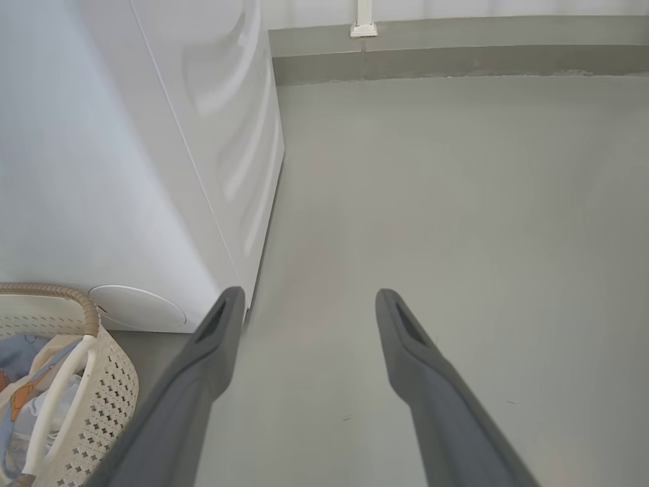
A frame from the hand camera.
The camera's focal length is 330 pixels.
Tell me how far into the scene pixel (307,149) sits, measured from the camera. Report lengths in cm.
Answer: 68.7 centimetres.
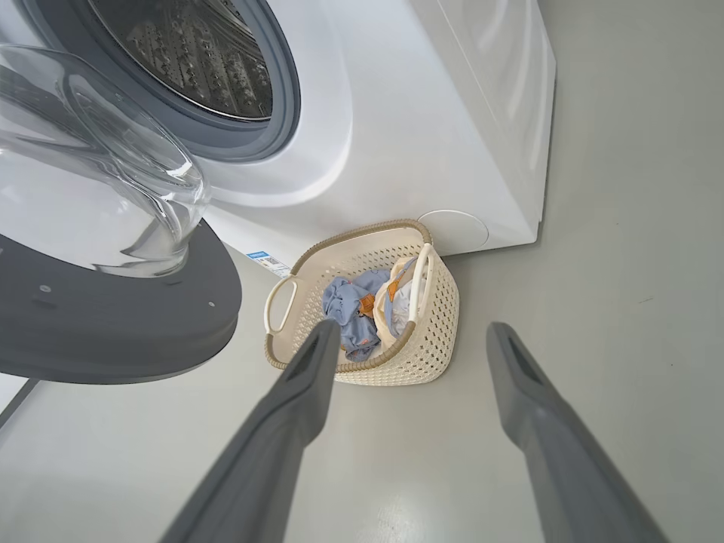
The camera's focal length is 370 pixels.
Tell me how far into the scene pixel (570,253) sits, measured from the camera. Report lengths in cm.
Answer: 48.0 centimetres.
